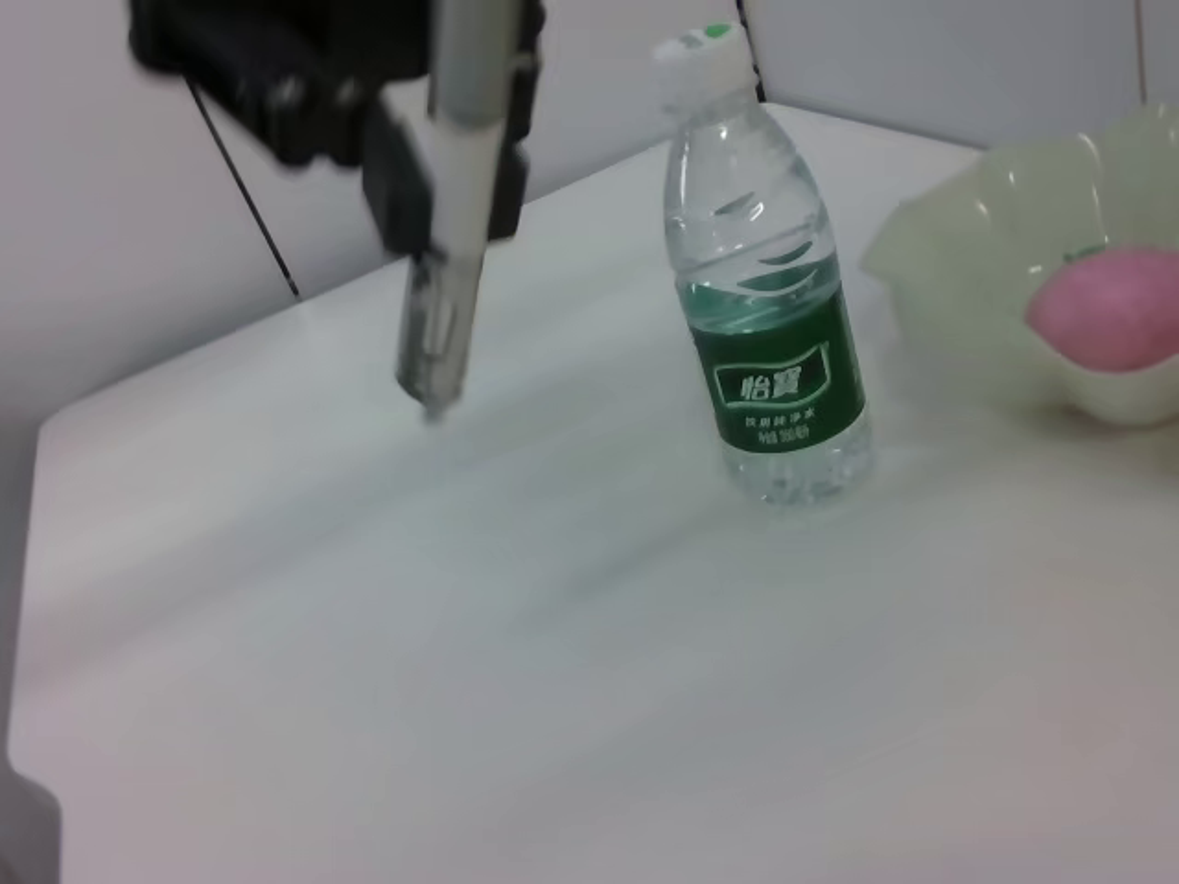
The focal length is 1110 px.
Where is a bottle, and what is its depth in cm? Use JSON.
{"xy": [750, 244], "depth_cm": 38.5}
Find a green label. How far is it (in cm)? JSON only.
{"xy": [783, 382], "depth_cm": 40.6}
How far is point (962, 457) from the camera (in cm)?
43.7
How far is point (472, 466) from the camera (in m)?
0.546
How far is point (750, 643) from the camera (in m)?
0.385
